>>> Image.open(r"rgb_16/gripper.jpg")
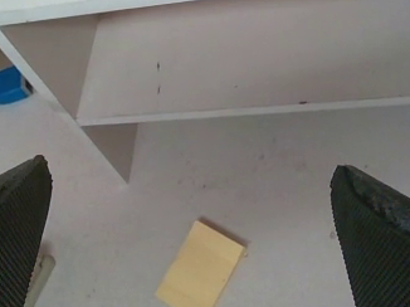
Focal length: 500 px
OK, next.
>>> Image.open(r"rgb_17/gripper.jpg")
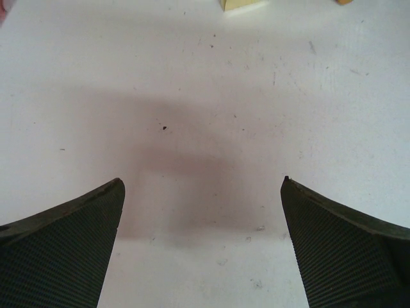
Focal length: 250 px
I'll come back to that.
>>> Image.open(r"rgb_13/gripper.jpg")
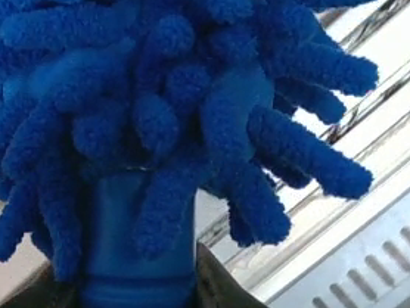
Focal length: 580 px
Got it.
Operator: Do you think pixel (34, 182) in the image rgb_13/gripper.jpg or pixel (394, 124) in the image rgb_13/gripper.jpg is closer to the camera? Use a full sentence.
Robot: Of the two, pixel (34, 182) in the image rgb_13/gripper.jpg and pixel (394, 124) in the image rgb_13/gripper.jpg, the one nearest the camera is pixel (34, 182) in the image rgb_13/gripper.jpg.
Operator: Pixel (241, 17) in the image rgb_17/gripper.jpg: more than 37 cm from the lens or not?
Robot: No.
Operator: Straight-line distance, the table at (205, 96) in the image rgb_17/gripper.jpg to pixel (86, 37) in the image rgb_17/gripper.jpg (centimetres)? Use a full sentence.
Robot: The real-world distance between the table at (205, 96) in the image rgb_17/gripper.jpg and pixel (86, 37) in the image rgb_17/gripper.jpg is approximately 13.2 cm.
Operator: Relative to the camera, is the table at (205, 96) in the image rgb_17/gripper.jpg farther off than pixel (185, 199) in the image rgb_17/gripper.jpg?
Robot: Yes.
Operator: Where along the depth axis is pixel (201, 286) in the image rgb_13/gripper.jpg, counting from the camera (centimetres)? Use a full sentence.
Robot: The range from the camera to pixel (201, 286) in the image rgb_13/gripper.jpg is 11.3 cm.
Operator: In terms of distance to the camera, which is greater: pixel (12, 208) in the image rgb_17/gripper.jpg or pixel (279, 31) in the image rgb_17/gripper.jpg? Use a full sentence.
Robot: Of the two, pixel (12, 208) in the image rgb_17/gripper.jpg and pixel (279, 31) in the image rgb_17/gripper.jpg, the farther is pixel (279, 31) in the image rgb_17/gripper.jpg.
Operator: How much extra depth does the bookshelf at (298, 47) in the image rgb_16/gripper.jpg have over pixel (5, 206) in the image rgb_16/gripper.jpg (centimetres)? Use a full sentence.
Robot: Behind pixel (5, 206) in the image rgb_16/gripper.jpg, at a greater camera distance, sits the bookshelf at (298, 47) in the image rgb_16/gripper.jpg, by 27.2 cm.
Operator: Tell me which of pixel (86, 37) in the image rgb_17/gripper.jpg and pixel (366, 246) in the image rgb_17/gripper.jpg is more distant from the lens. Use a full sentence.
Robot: Depth comparison of pixel (86, 37) in the image rgb_17/gripper.jpg and pixel (366, 246) in the image rgb_17/gripper.jpg: the farther is pixel (86, 37) in the image rgb_17/gripper.jpg.
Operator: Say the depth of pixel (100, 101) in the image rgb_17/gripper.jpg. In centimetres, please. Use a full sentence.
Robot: By my estimate, pixel (100, 101) in the image rgb_17/gripper.jpg is 22.0 cm from the camera.
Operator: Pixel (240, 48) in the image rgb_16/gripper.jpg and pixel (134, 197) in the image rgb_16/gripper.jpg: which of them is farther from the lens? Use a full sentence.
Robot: Of the pair pixel (240, 48) in the image rgb_16/gripper.jpg and pixel (134, 197) in the image rgb_16/gripper.jpg, the one farther out is pixel (134, 197) in the image rgb_16/gripper.jpg.
